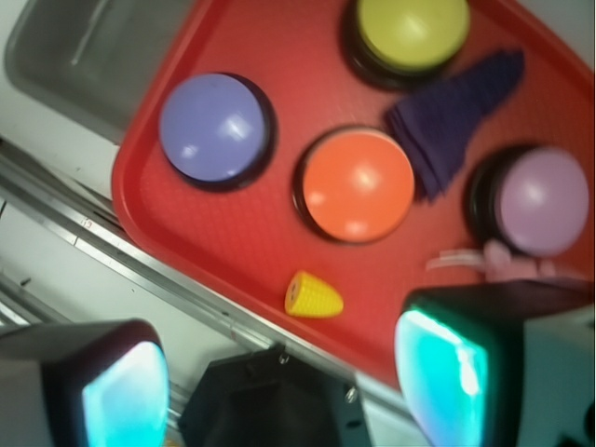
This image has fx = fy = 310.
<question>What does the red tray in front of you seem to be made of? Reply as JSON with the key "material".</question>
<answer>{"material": "plastic"}</answer>
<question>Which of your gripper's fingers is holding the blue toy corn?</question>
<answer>The toy corn is yellow, not blue, and it is lying on the tray rather than being held by your gripper.</answer>
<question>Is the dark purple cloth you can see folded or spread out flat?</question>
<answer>The dark purple cloth is folded.</answer>
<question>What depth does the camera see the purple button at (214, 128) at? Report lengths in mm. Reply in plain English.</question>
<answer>203 millimeters.</answer>
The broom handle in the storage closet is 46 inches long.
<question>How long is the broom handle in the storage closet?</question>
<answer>The broom handle in the storage closet is 46 inches long.</answer>
